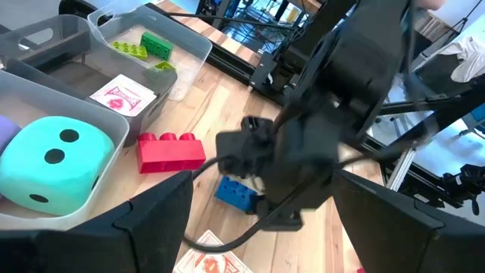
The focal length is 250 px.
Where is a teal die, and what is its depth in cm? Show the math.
Location: (53, 155)
Edges: (27, 207), (75, 120)
Size in the image = √((75 − 27)² + (207 − 120)²) = 99 px
Real size ≈ 9.8 cm
Depth = focal length × real size ÷ size in the image = 250 × 9.8 ÷ 99 = 24.7 cm
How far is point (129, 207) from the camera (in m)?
0.07
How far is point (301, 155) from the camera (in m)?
0.20
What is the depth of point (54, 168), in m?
0.23
